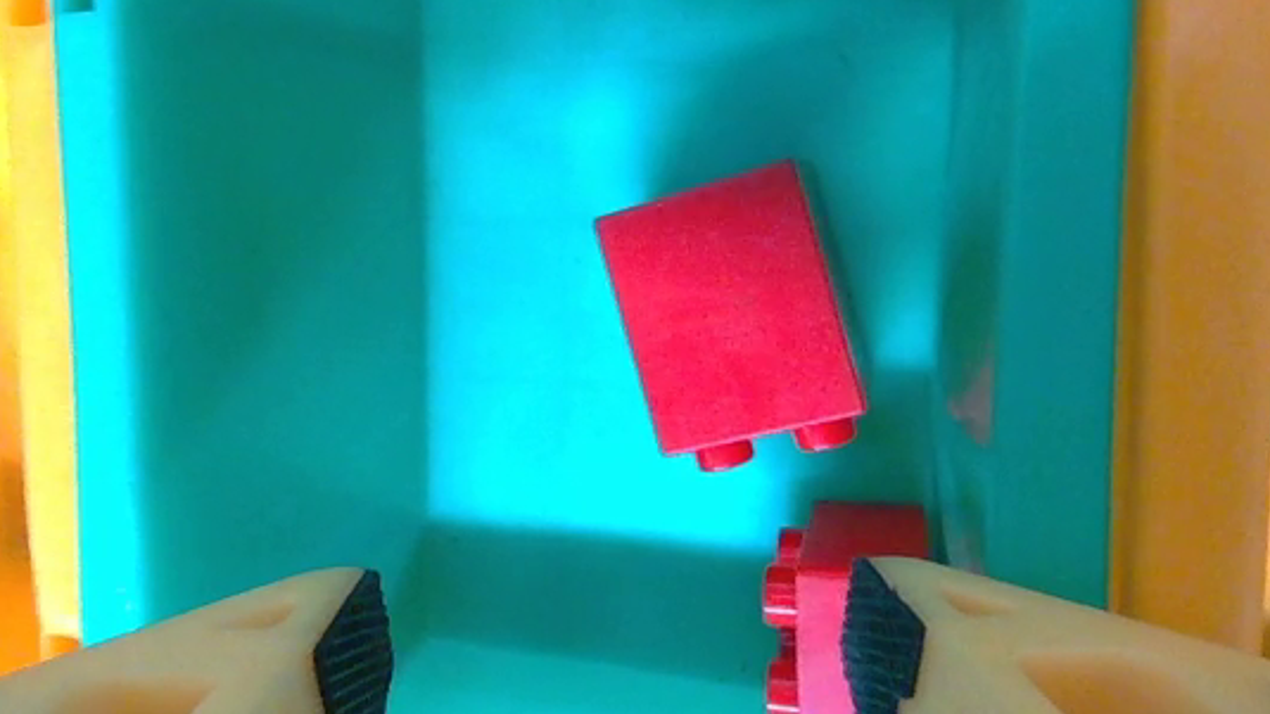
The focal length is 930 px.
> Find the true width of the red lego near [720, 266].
31 millimeters
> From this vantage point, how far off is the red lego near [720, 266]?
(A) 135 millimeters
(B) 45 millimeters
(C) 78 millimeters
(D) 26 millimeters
A
